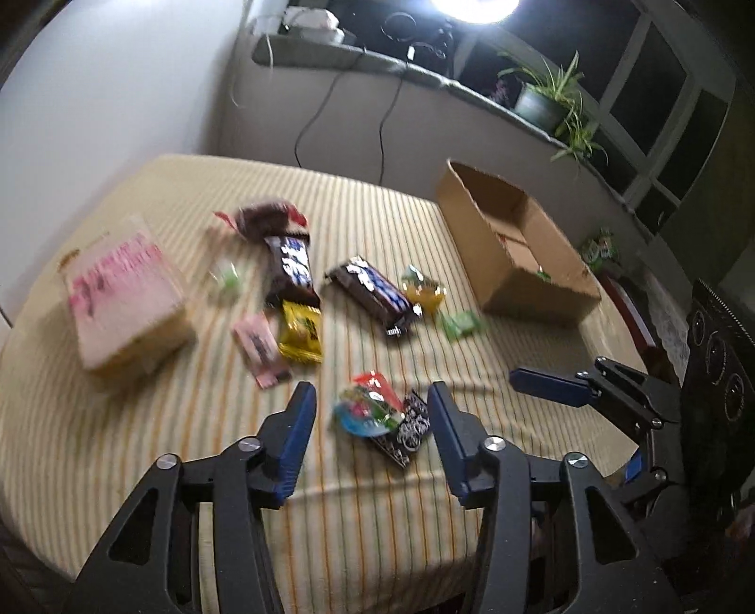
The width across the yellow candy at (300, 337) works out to 2.4 cm.
